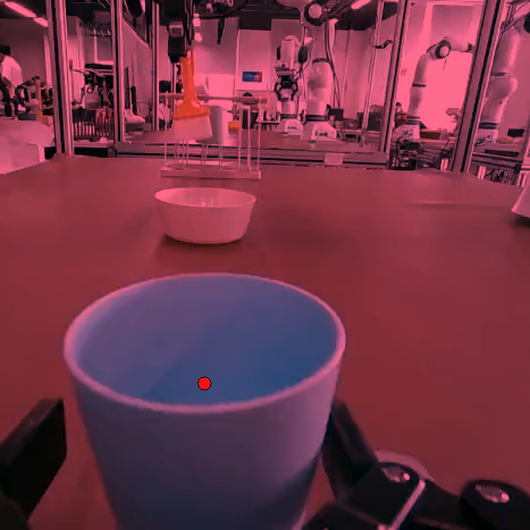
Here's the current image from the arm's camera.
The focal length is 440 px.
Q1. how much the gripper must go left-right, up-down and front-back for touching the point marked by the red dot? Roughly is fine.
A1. Right by 3 millimetres, then up by 6 millimetres, then forward by 6 millimetres

